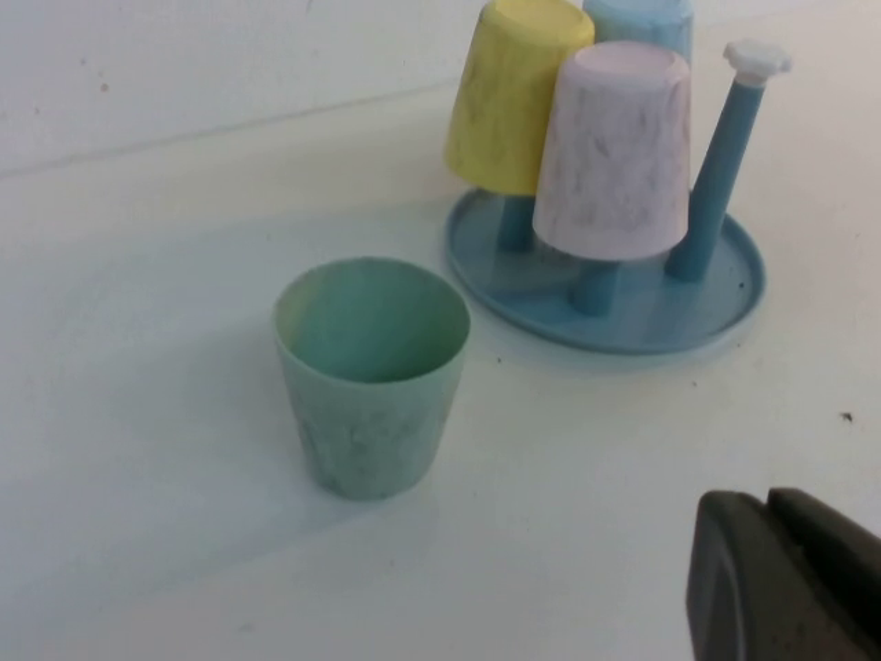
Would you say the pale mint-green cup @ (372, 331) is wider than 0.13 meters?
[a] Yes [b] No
[b] No
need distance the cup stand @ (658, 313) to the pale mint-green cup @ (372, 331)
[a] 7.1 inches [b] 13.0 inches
[a] 7.1 inches
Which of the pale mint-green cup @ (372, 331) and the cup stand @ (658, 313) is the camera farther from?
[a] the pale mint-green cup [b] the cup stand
[b] the cup stand
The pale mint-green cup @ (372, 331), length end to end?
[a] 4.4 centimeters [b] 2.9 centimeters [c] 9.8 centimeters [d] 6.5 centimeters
[c] 9.8 centimeters
